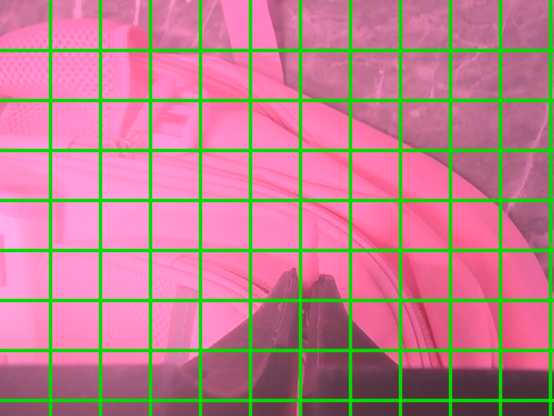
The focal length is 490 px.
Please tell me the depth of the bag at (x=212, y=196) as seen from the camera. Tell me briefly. About 206 millimeters from the camera.
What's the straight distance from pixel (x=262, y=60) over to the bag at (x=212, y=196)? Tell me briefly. My estimate is 84 millimeters.
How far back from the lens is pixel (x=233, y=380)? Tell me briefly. Somewhere near 71 millimeters.
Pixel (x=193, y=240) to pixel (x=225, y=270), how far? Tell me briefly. The distance is about 29 millimeters.
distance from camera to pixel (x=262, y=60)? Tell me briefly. Looks like 249 millimeters.
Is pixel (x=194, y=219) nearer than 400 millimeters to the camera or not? Yes.
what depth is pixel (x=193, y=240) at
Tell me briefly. Looks like 210 millimeters.
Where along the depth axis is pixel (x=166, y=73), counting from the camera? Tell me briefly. It's roughly 233 millimeters from the lens.
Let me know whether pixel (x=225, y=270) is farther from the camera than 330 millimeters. No.
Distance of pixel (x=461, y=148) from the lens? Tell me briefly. 216 millimeters from the camera.
